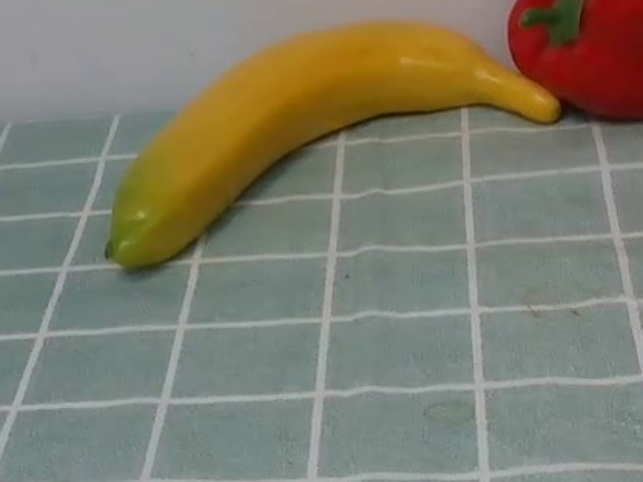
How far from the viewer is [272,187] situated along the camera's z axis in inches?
19.63

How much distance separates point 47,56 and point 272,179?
4.68 inches

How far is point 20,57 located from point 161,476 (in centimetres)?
24.6

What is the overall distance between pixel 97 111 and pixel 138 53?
3.1cm

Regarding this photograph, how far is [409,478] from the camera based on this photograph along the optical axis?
361 millimetres

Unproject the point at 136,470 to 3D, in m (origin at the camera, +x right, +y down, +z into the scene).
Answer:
(-0.050, 0.062, 0.373)

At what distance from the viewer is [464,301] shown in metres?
0.428

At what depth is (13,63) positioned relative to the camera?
0.560 metres

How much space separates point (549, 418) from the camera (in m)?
0.376

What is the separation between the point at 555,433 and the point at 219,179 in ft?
0.521

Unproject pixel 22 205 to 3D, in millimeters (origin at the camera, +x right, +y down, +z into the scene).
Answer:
(-109, -13, 507)

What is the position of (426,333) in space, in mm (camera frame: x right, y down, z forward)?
(31, 27, 414)

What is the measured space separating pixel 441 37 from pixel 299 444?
210 millimetres

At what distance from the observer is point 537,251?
1.462 ft

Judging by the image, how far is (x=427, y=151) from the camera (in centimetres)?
50.9

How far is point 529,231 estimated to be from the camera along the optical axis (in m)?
0.456

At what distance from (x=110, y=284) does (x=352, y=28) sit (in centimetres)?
14.6

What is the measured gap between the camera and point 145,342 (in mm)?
425
